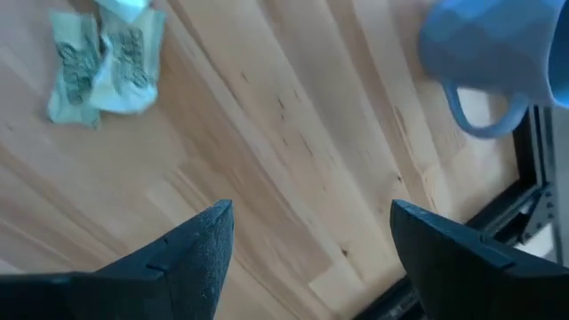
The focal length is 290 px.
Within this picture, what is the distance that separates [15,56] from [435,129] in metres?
0.307

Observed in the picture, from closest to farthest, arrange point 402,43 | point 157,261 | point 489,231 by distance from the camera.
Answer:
point 157,261 < point 402,43 < point 489,231

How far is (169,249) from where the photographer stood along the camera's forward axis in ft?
0.222

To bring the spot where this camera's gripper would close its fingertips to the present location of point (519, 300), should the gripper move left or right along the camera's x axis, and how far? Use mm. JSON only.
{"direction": "right", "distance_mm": 33}

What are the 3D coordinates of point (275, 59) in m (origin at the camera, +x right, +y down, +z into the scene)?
(-0.009, -0.070, 0.197)

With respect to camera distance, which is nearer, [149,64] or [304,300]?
[149,64]

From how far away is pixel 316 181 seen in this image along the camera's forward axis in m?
0.243

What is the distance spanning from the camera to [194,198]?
0.686 feet

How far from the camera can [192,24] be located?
0.172 meters

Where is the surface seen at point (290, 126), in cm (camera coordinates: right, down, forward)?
(0.1, -2.6, 21.8)

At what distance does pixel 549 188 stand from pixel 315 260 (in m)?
0.300

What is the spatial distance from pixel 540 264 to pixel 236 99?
6.88 inches

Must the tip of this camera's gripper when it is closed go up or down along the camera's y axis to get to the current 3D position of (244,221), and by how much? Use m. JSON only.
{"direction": "down", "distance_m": 0.030}

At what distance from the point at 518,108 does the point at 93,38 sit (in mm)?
252

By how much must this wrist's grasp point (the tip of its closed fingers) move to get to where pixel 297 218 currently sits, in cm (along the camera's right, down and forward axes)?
(-0.3, 3.1, 13.9)

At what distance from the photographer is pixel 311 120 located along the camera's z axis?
8.76 inches

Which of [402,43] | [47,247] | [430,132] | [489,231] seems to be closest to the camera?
[47,247]

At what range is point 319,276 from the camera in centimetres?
28.2

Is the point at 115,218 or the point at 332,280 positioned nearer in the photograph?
the point at 115,218

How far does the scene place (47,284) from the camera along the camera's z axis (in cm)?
3.5

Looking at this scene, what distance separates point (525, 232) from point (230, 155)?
14.74 inches

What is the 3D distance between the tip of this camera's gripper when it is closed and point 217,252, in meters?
0.040

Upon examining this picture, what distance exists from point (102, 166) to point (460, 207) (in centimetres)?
34.8

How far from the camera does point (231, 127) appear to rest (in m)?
0.202

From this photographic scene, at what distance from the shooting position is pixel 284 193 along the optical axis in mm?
236

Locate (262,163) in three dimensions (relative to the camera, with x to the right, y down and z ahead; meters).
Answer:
(-0.020, 0.001, 0.219)

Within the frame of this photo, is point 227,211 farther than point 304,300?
No
